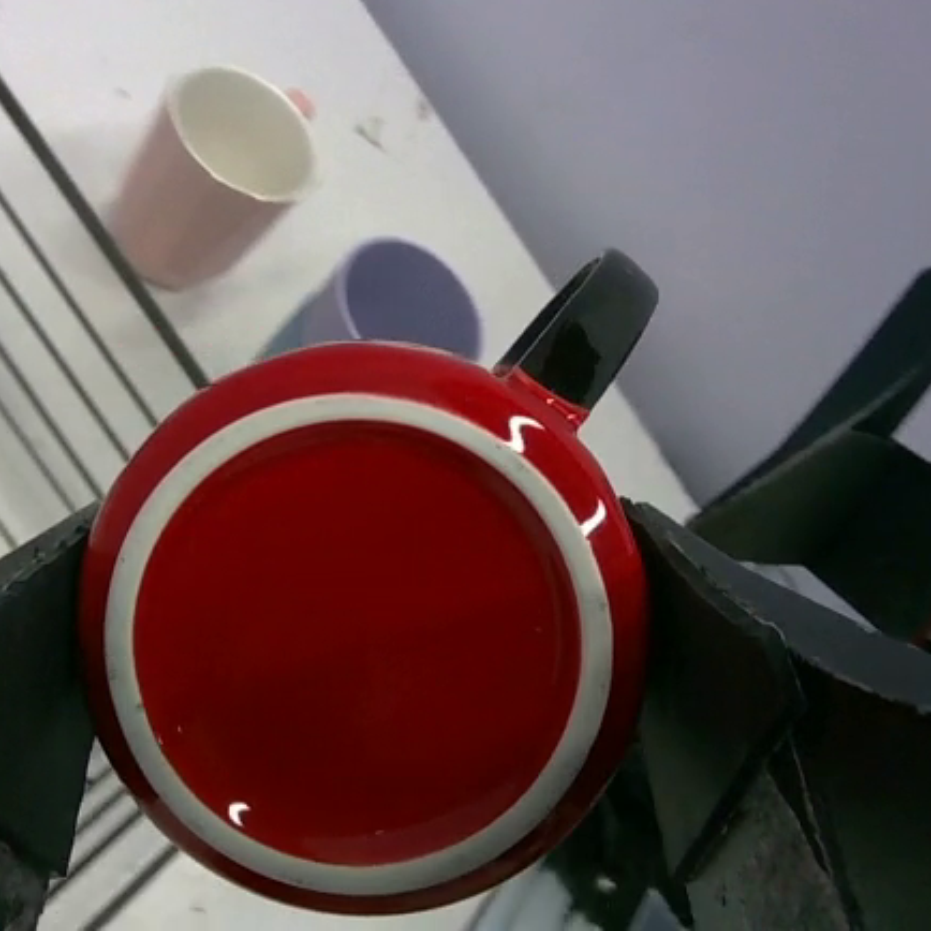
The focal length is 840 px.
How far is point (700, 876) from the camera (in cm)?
9.4
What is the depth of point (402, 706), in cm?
11.2
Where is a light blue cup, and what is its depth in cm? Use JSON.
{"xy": [389, 292], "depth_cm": 41.4}
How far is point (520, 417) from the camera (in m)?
0.110
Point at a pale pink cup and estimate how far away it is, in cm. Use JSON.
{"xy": [217, 179], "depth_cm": 39.1}
